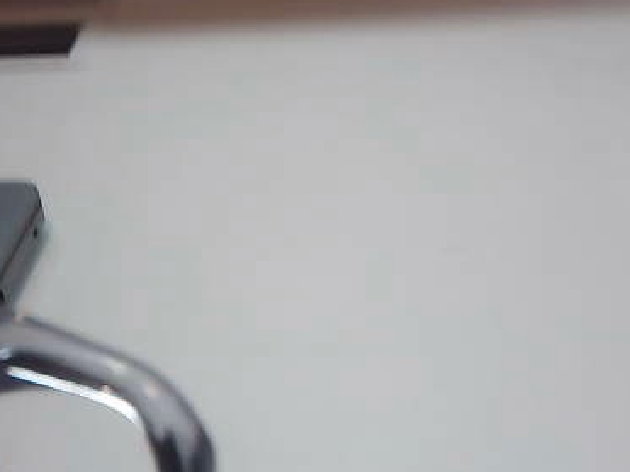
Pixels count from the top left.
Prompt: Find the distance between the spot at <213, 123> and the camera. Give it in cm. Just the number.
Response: 40

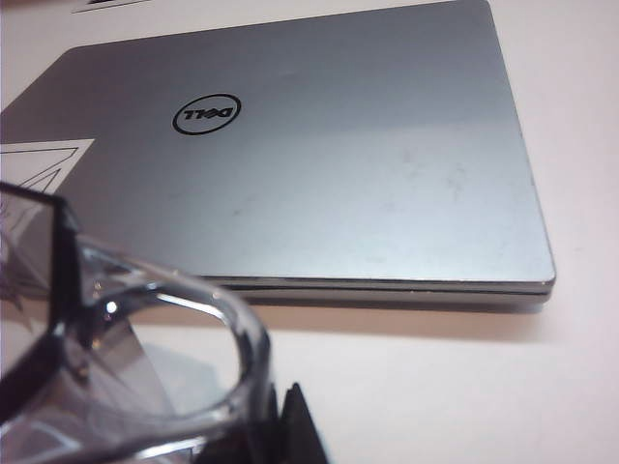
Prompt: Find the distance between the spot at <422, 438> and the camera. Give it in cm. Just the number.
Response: 14

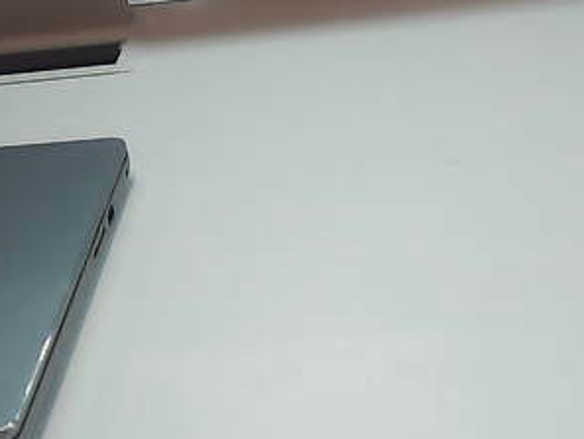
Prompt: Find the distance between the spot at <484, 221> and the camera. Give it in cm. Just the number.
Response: 41

